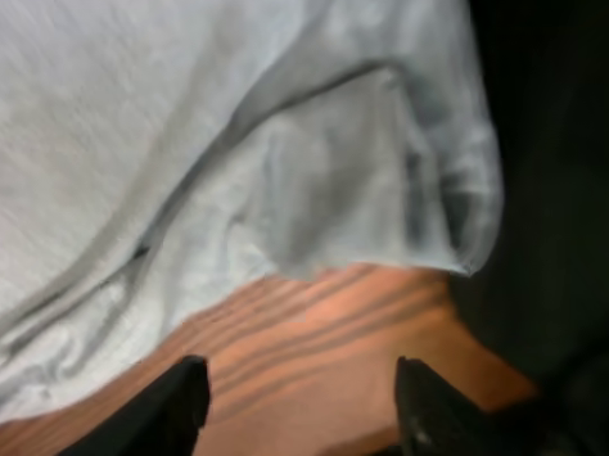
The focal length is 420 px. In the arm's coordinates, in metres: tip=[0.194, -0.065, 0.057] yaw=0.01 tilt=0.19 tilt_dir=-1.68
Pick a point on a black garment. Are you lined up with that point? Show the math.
Black garment: pixel (586, 302)
Spot straight below the gripper: (306, 244)
Error right in the picture: about 0.110 m
Error up in the picture: about -0.035 m
Picture right, in the arm's axes = (cos(yaw), sin(yaw)) = (cos(0.01), sin(0.01)) = (1.000, 0.010)
Picture up, in the arm's axes = (-sin(yaw), cos(yaw)) = (-0.010, 1.000)
Move = error right * picture right + error up * picture up = 0.110 * (1.000, 0.010) + (-0.035) * (-0.010, 1.000) = (0.110, -0.034) m
Target = tip + move = (0.194, -0.065) + (0.110, -0.034) = (0.304, -0.099) m
Distance to move = sqrt(0.110^2 + (-0.034)^2) = 0.115 m
Lined up (within 0.02 m)? 0.115 >= 0.02, so no
